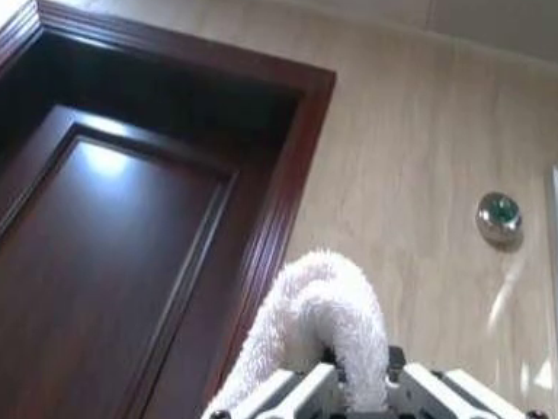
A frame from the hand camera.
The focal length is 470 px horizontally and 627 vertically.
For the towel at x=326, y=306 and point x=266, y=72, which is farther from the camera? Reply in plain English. Of the towel at x=326, y=306 and point x=266, y=72, the more remote from the camera is point x=266, y=72.
